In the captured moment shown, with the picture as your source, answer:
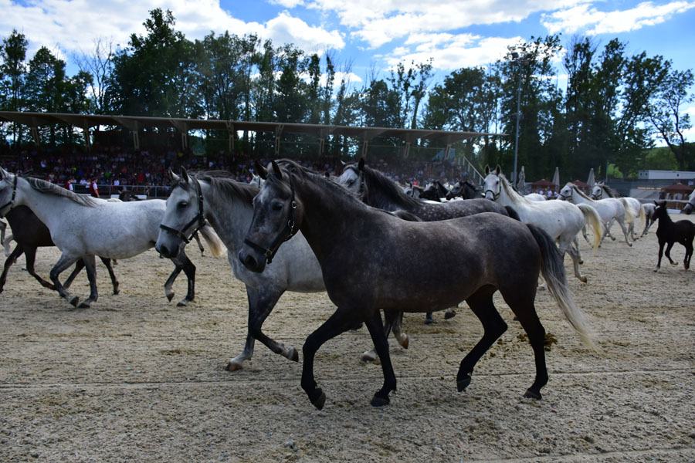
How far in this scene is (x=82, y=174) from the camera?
28.1m

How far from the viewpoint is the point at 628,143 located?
4794 centimetres

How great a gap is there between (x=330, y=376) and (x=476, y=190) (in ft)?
23.1

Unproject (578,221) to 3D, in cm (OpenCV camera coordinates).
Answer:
(440, -20, 830)

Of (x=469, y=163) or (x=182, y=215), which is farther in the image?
(x=469, y=163)

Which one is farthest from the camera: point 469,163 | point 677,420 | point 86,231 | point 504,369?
point 469,163

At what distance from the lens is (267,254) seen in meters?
2.96

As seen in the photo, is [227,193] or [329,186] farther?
[227,193]

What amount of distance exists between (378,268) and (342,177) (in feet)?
9.84

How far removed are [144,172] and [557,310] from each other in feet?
92.1

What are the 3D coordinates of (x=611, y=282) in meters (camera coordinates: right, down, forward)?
(4.99, 0.97, 8.27)

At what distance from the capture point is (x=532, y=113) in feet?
154

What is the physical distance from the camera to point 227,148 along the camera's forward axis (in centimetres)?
3409

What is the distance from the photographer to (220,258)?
10914mm

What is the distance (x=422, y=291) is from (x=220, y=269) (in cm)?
712

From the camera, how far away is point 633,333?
5207 mm

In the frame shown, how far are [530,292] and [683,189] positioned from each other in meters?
37.7

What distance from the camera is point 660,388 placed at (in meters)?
3.67

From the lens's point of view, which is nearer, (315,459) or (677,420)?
(315,459)

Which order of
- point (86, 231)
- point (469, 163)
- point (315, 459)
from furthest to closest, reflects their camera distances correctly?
point (469, 163) → point (86, 231) → point (315, 459)

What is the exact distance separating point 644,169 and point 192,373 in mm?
71445

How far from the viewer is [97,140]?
3291 centimetres

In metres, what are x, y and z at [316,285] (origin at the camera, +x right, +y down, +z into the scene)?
(-0.31, 0.54, 4.30)
